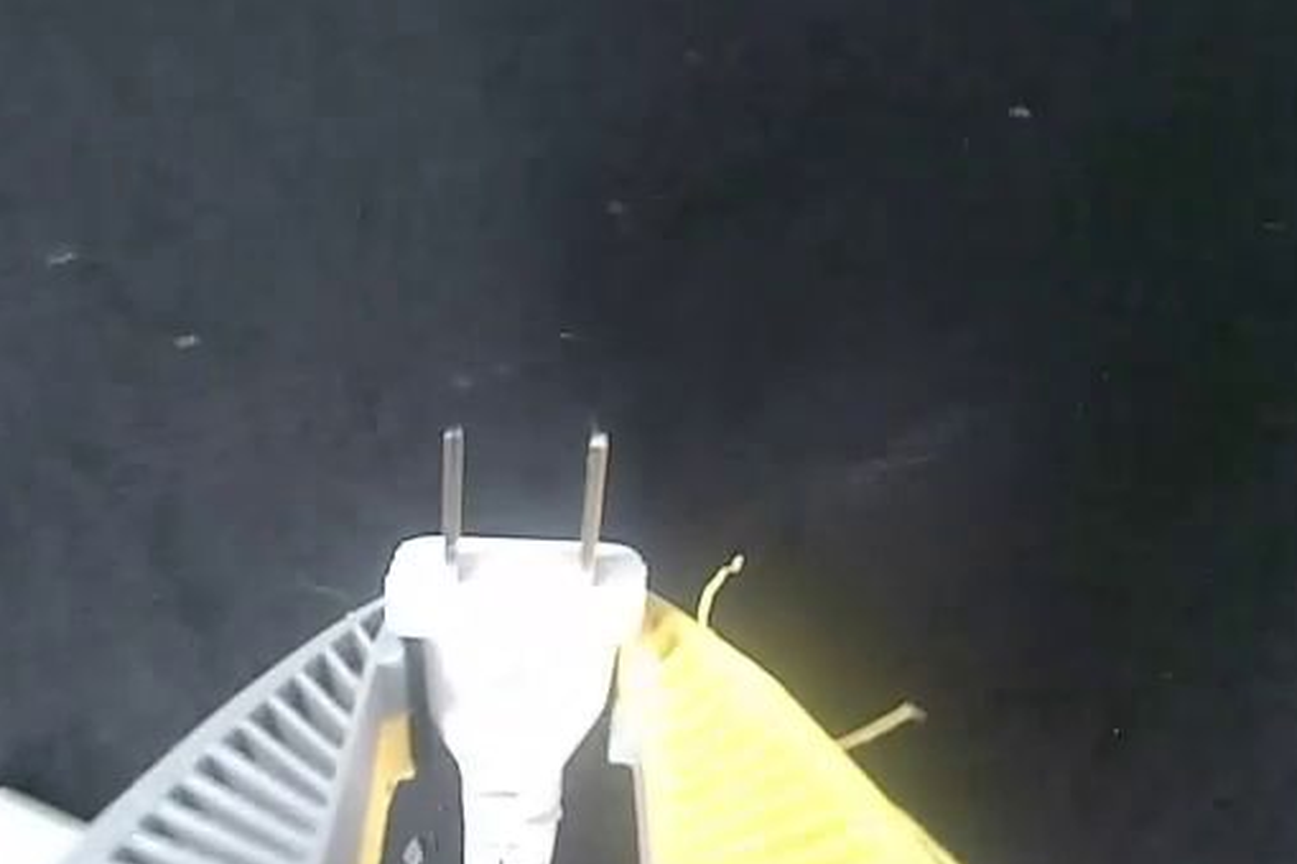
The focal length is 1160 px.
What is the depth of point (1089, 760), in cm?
18.1
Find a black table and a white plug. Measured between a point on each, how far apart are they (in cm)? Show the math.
Black table: at (1012, 256), depth ≈ 14.9 cm
White plug: at (515, 702), depth ≈ 12.2 cm
Offset across the image ≈ 8.1 cm
Depth offset = 14.9 - 12.2 = 2.7 cm
Straight-line distance = √(offset across the image² + depth offset²) = √(8.1² + 2.7²) = 8.5 cm
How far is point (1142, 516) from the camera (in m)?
0.164
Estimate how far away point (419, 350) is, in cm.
15.4
